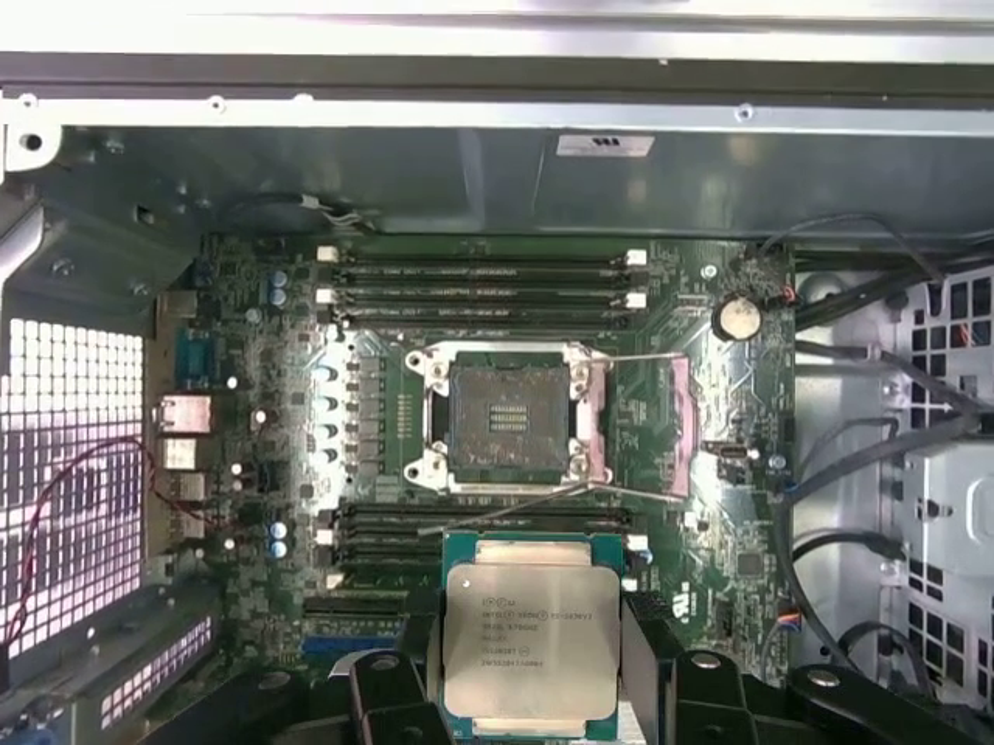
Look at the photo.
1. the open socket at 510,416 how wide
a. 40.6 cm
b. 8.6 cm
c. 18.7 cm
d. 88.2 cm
b
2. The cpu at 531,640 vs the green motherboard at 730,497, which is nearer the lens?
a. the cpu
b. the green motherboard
a
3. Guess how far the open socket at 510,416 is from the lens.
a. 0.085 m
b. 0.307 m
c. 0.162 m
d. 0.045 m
b
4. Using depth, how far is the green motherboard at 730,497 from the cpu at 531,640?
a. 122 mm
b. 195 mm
b
